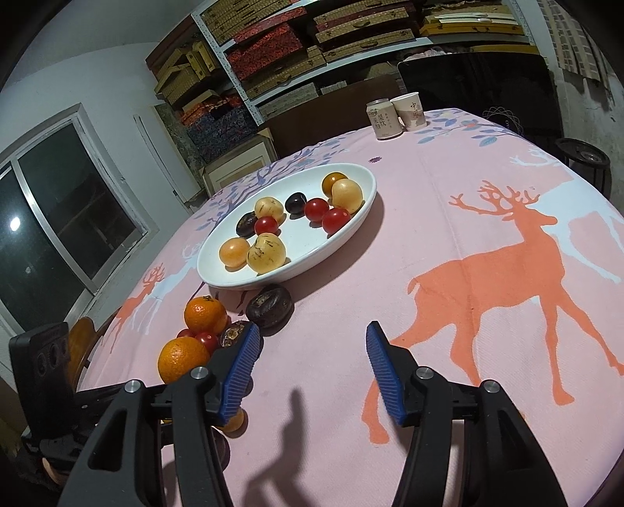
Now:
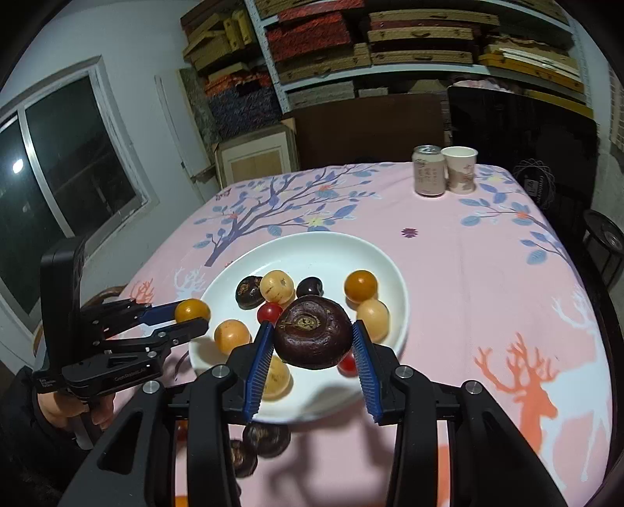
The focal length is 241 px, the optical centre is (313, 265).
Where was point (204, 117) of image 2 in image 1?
[186, 146]
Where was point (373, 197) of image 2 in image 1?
[342, 152]
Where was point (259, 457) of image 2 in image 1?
[265, 336]
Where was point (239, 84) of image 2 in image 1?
[212, 110]
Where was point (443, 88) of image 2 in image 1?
[395, 68]
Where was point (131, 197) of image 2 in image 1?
[131, 231]
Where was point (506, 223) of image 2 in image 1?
[458, 133]
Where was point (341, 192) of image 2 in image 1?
[316, 158]
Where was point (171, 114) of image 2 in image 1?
[156, 148]
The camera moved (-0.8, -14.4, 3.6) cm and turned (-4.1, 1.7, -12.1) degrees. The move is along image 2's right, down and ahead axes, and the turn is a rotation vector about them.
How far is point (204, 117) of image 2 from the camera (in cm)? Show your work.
In image 1: (186, 146)
Lens distortion: too large to triangulate
Estimated depth ≈ 137.5 cm
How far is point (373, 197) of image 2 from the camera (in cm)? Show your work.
In image 1: (342, 152)
Lens distortion: too large to triangulate
Estimated depth ≈ 45.7 cm
